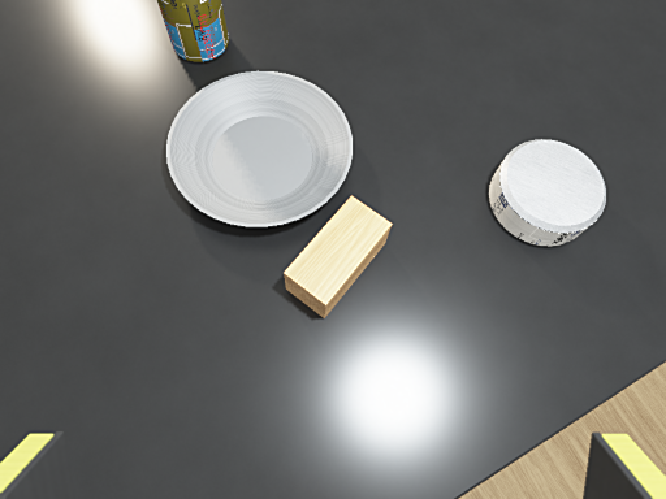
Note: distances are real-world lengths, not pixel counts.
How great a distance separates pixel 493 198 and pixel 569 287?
0.092m

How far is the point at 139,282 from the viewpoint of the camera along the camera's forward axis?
380 mm

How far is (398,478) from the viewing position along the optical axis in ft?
1.100

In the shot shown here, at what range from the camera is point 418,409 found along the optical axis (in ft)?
1.158

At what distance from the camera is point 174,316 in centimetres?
37.1

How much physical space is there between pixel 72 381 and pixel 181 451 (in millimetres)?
94

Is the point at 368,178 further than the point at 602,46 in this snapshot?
No

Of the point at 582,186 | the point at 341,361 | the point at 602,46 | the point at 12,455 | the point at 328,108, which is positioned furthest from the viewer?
the point at 602,46

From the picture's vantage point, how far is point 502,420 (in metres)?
0.353

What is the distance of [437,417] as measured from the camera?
352mm

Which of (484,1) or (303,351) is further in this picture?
(484,1)

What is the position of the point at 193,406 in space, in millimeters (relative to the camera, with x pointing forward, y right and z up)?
(347, -98, -110)

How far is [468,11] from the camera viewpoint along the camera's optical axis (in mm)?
507

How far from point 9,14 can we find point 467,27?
0.446 m

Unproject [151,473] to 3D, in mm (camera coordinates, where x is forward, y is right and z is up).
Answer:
(330, -121, -149)

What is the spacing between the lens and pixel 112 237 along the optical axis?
1.292 feet

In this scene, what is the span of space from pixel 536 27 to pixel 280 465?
0.472 meters
